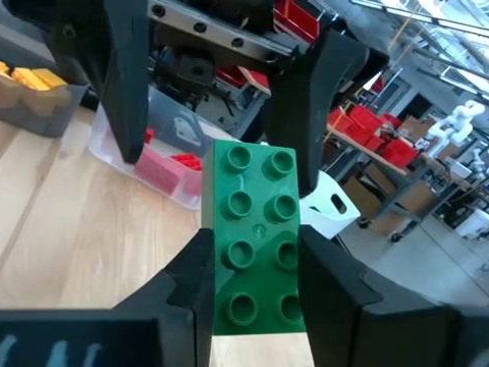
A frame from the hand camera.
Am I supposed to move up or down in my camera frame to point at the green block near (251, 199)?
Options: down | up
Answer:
up
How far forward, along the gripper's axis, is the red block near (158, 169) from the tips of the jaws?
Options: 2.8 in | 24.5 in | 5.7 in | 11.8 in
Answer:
11.8 in
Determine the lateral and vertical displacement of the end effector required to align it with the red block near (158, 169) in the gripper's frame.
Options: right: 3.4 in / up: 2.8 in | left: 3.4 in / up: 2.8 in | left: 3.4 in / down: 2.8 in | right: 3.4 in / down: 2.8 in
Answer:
left: 3.4 in / down: 2.8 in
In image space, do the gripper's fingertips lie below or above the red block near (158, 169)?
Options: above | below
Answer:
below
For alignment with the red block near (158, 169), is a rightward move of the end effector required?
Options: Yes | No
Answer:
No
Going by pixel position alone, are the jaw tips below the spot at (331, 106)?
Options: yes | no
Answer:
yes
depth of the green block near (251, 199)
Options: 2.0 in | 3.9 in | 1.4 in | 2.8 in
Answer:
3.9 in
